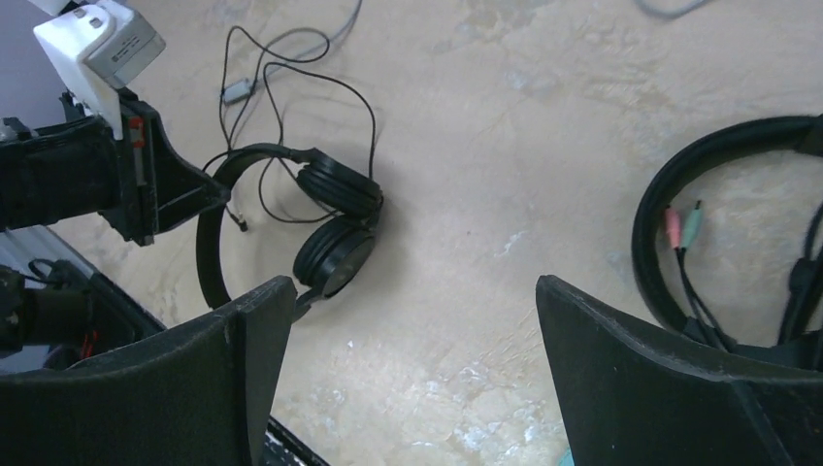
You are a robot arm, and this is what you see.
Using pixel coordinates with the origin at the top-left corner, does the black headphones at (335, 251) have a smaller x value than the pink plug?
A) yes B) no
A) yes
If you're looking at the pink plug in the image and want to look at the black headphones next, which way do you shift your gaze, left or right?
A) right B) left
B) left
